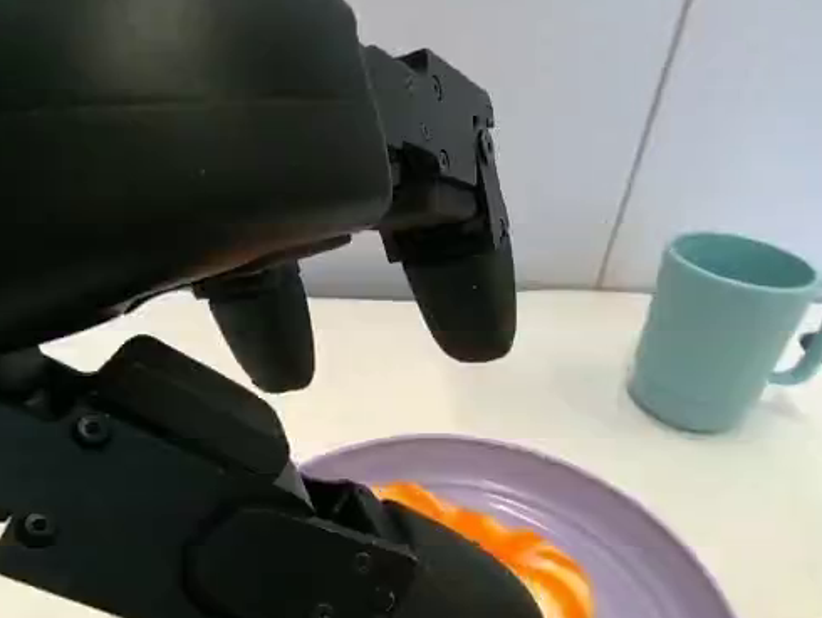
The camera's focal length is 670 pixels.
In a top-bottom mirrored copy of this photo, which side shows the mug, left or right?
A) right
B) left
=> A) right
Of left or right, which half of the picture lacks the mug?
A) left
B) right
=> A) left
